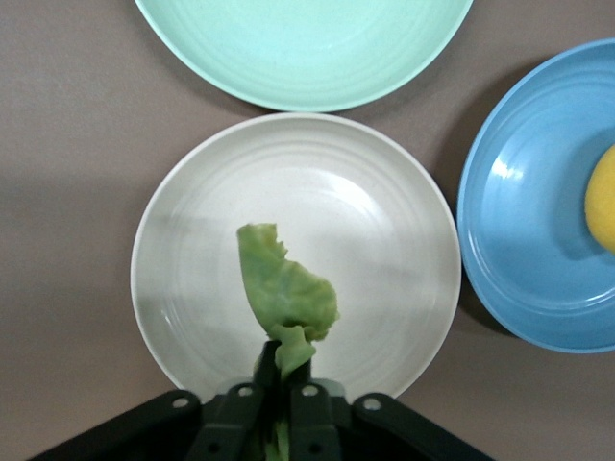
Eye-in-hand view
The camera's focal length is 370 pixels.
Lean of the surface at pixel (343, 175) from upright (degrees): 70°
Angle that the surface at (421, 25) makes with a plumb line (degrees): 60°
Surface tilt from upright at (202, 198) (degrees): 67°
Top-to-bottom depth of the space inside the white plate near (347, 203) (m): 0.021 m
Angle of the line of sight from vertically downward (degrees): 10°
